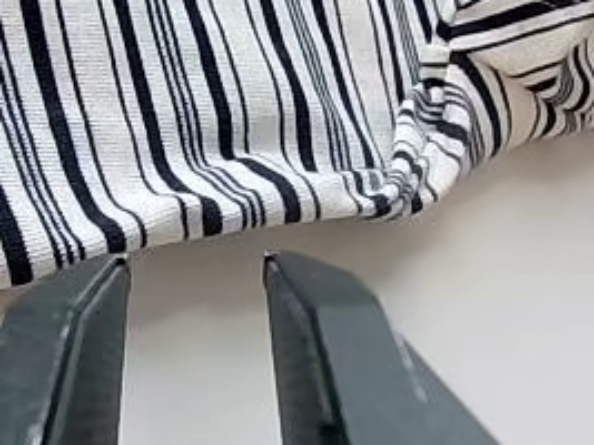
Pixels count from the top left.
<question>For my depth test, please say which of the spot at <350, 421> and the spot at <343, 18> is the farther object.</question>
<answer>the spot at <343, 18></answer>
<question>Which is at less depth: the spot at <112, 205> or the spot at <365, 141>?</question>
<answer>the spot at <112, 205></answer>
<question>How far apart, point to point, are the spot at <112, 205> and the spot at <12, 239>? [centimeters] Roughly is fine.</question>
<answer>2 centimeters</answer>
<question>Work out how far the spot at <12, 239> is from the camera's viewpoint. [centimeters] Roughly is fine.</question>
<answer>12 centimeters</answer>
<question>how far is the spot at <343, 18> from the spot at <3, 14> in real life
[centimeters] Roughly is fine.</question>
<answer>8 centimeters</answer>
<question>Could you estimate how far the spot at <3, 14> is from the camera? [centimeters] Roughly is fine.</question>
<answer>13 centimeters</answer>
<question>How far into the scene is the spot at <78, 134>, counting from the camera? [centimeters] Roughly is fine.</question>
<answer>14 centimeters</answer>
